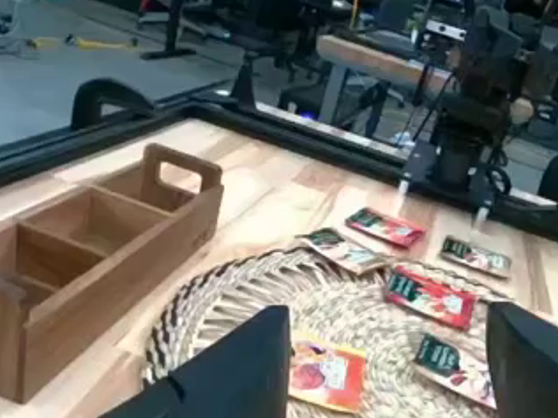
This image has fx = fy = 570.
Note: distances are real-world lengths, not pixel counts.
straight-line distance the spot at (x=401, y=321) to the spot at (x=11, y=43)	377.5 cm
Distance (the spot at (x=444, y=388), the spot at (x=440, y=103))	40.5 cm
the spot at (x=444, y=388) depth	36.5 cm
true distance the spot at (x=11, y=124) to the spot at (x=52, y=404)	252.8 cm
